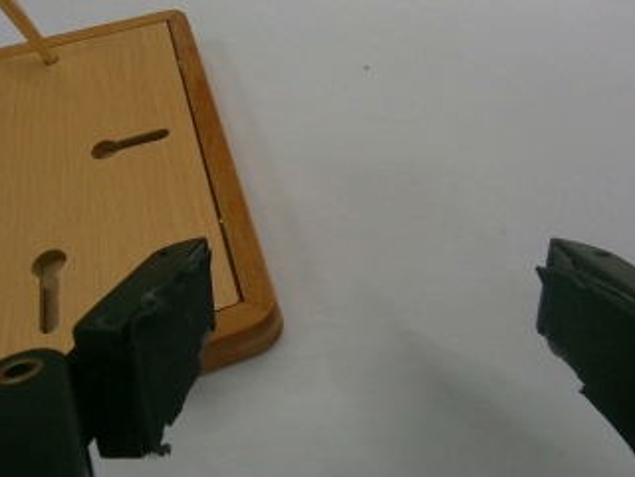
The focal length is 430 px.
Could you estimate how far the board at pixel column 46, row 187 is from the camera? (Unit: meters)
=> 0.153
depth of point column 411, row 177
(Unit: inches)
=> 6.8
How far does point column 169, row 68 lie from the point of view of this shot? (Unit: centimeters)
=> 18.5
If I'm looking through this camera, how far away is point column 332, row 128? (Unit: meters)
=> 0.190
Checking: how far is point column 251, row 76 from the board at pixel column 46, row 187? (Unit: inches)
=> 4.2
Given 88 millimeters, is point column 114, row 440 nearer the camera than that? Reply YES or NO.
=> YES.
